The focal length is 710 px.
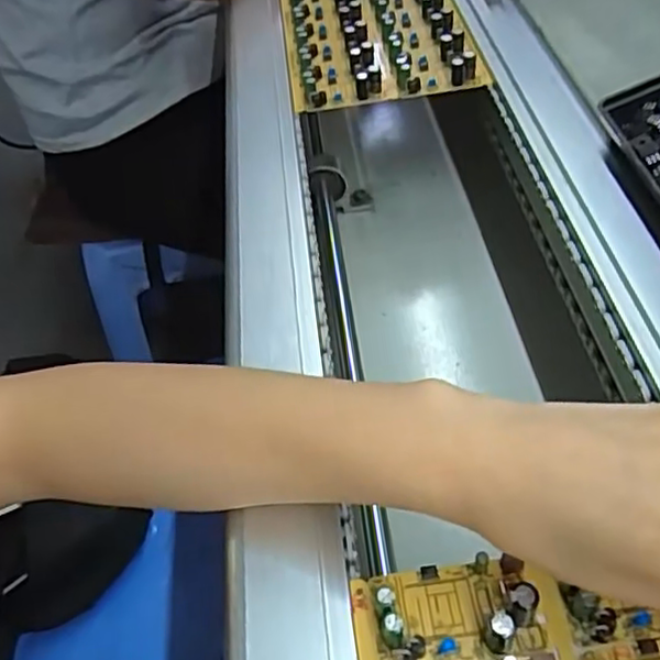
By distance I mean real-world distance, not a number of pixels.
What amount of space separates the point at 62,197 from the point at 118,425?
65.8cm

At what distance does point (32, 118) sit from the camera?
799 mm

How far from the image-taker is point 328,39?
0.586 meters

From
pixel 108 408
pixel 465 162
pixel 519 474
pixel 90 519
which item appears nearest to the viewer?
pixel 519 474

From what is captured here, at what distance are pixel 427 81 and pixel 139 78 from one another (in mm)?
374

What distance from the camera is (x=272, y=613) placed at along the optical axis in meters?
0.273

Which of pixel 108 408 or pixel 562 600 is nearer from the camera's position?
pixel 562 600

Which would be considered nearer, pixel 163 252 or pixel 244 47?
pixel 244 47

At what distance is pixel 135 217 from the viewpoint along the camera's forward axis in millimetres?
883

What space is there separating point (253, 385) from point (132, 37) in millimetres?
592

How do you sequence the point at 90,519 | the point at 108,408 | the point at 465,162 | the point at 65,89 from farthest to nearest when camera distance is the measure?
the point at 65,89 > the point at 465,162 > the point at 90,519 > the point at 108,408

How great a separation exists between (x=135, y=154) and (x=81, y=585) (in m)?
0.461

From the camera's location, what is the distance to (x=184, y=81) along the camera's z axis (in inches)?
30.26

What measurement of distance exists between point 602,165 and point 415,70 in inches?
6.75

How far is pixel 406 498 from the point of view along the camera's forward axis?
257 millimetres

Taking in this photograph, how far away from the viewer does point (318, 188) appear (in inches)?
23.04

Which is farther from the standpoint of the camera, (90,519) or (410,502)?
(90,519)

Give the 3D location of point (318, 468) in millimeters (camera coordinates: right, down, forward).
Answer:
(-4, 52, 266)

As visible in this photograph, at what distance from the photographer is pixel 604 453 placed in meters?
0.219

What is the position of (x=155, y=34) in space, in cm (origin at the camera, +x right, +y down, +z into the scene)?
(-18.6, -31.4, 75.1)

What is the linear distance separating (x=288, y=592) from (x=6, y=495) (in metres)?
0.130

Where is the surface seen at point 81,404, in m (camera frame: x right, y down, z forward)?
(-0.107, 0.032, 0.306)

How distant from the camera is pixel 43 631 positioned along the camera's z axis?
1.832 feet
